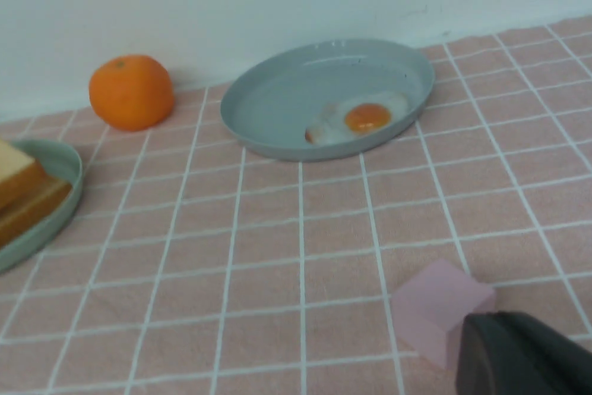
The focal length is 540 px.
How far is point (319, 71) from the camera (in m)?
0.529
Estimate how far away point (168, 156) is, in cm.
46.9
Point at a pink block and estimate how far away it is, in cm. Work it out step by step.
Location: (443, 295)
Endpoints: (413, 347), (463, 272)
Size in the image = sqrt((463 - 413)**2 + (347 - 272)**2) = 90 px
Real size ~ 4.4 cm
Depth = focal length * real size / size in the image = 540 * 4.4 / 90 = 26.4 cm
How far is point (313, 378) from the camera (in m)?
0.275
